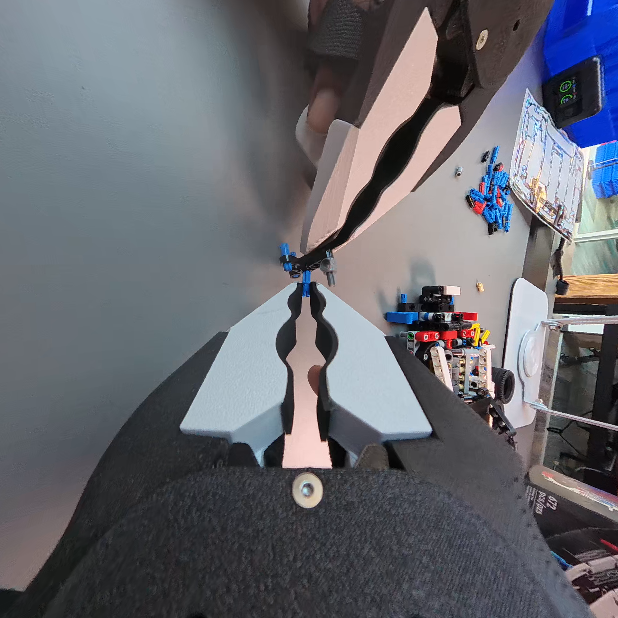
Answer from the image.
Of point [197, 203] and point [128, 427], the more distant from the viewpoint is point [197, 203].
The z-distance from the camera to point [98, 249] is 11.4 cm.
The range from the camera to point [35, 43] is 10.0 cm.
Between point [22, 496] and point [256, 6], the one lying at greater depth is point [256, 6].
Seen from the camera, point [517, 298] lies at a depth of 37.9 cm.
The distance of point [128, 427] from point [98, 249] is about 8.9 cm.
